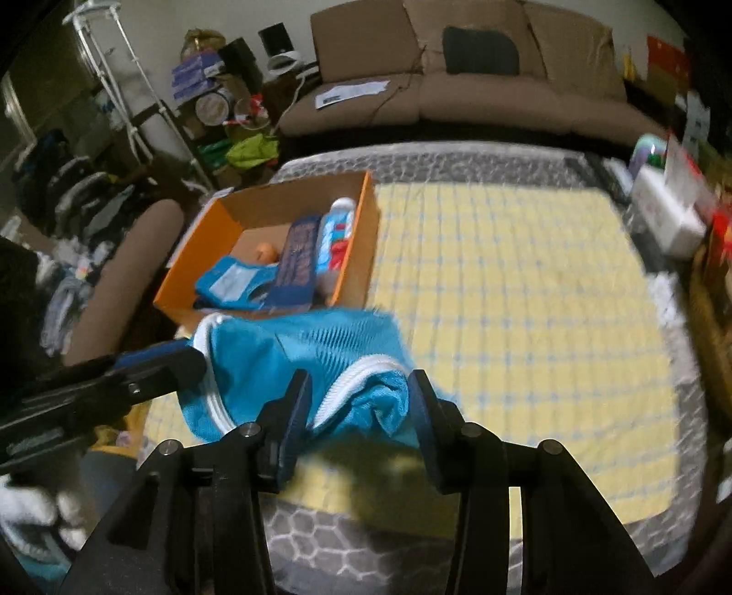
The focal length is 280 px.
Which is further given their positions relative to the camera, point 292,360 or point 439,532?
point 439,532

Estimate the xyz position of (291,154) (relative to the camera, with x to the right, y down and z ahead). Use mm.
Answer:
(-318, -691, 1153)

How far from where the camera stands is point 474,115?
79.7 cm

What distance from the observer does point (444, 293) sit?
34.1cm

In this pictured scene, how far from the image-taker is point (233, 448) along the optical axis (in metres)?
0.07

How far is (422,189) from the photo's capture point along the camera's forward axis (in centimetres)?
46.1

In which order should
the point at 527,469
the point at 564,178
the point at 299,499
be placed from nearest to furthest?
the point at 527,469
the point at 299,499
the point at 564,178

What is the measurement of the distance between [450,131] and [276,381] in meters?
1.09

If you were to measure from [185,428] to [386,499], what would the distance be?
28.8 centimetres

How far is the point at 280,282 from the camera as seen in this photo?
1.070 ft

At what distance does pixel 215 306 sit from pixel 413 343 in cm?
26.7

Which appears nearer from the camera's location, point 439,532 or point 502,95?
point 439,532

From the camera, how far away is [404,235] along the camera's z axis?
0.41 meters

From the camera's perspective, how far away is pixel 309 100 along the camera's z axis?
102.8 cm

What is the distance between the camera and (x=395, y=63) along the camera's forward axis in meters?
1.05

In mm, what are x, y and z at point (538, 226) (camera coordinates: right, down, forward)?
(274, -118, 360)

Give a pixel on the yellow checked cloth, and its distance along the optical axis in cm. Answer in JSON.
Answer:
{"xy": [526, 292], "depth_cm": 31.1}

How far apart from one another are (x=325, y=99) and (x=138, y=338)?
45.47 inches
